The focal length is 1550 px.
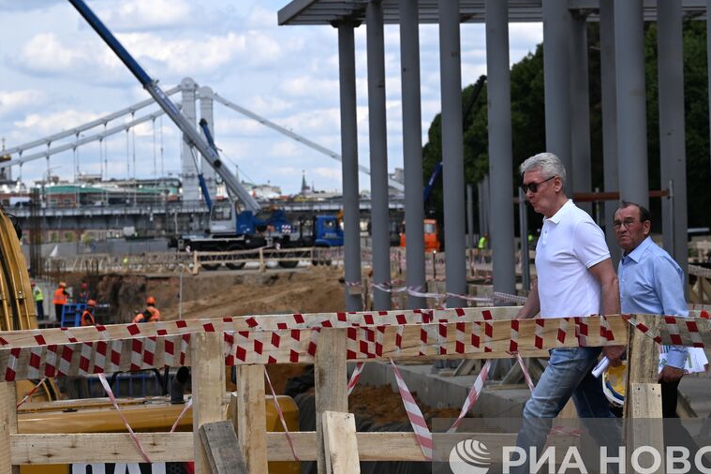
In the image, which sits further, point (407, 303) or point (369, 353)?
point (407, 303)

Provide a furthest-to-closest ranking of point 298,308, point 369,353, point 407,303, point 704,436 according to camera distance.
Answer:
point 298,308, point 407,303, point 704,436, point 369,353

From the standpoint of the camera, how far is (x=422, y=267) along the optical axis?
20910 millimetres

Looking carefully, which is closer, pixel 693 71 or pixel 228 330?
pixel 228 330

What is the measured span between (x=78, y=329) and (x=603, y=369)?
2.71 m

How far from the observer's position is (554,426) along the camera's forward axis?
8.00m

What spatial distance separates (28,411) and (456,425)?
5.14 m

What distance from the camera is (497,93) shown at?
56.6 feet

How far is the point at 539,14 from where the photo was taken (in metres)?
25.2

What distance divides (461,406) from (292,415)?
416 cm

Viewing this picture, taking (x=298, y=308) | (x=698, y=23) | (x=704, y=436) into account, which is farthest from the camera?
(x=698, y=23)

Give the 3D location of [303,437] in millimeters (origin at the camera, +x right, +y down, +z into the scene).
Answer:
(-248, 971, 7528)

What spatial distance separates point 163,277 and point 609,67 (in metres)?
45.8

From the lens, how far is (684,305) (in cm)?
809

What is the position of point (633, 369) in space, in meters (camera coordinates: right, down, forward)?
(1.27, 0.60, 7.01)

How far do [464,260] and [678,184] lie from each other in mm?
3109

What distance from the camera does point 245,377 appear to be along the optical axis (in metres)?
6.54

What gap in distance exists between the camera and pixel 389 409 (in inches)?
788

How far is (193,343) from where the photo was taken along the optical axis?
626 cm

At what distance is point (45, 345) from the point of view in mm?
6645

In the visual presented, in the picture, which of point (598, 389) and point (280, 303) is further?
point (280, 303)

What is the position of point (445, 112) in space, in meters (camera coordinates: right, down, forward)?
(1.09, -1.51, 18.68)

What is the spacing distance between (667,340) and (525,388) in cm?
946
